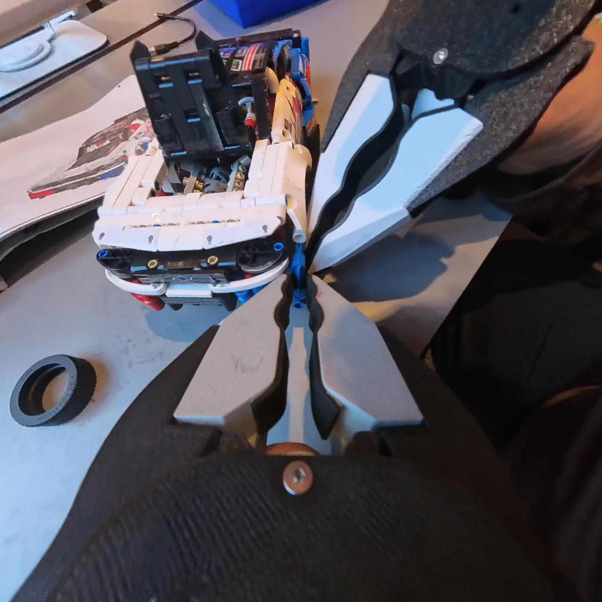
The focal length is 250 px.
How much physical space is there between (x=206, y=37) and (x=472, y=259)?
0.218 m

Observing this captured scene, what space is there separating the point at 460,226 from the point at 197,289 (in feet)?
0.628

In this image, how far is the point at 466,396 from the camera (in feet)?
0.806

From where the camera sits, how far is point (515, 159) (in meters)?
0.148

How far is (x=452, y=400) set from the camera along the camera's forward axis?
0.069m

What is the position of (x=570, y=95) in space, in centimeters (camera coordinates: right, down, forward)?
(12.0, -9.2, 11.2)

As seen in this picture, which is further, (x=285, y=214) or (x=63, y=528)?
(x=285, y=214)

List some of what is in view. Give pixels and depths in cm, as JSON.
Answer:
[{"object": "small blue plastic connector pin", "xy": [299, 277], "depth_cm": 13.6}, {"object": "open instruction booklet", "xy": [65, 156], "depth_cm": 26.9}, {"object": "pale grey table", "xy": [65, 325], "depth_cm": 19.0}, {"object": "loose black rubber tyre", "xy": [53, 391], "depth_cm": 16.9}]

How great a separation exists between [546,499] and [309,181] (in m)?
0.259

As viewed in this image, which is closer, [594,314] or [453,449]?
[453,449]

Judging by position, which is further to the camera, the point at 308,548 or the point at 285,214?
the point at 285,214

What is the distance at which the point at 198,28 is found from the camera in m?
0.387

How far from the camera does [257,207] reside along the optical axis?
0.129 metres

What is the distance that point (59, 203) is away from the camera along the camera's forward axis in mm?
212

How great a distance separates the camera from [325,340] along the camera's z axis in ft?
0.289

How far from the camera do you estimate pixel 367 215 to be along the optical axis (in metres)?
0.125

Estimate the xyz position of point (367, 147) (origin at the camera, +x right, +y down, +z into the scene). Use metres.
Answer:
(0.034, -0.078, 0.129)

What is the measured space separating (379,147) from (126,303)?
0.202 meters
